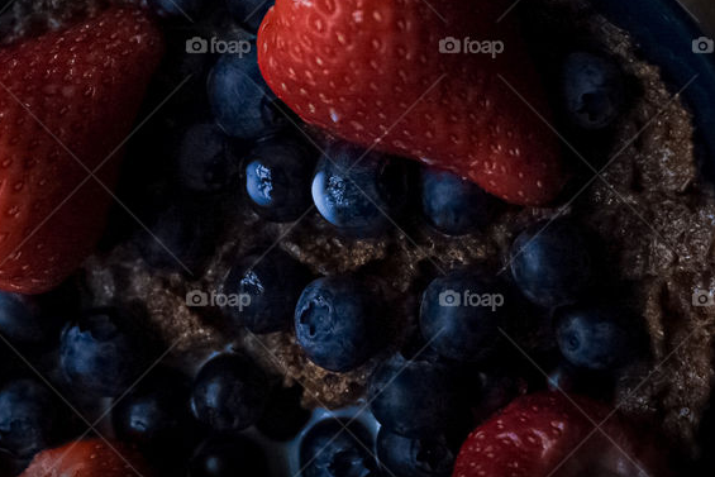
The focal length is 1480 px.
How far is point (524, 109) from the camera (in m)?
0.212
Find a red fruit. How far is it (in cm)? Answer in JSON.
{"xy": [414, 51], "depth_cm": 20.2}
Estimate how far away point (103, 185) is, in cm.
22.1
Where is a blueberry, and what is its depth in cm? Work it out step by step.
Pixel: (360, 189)
Opposite edges: (314, 176), (406, 203)
Size in the image = √((406 − 314)² + (203 − 176)²) = 96 px
Actual size ≈ 1.4 cm
Distance = focal length × actual size / size in the image = 1480 × 1.4 / 96 = 21.6 cm
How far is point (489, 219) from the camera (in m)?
0.220
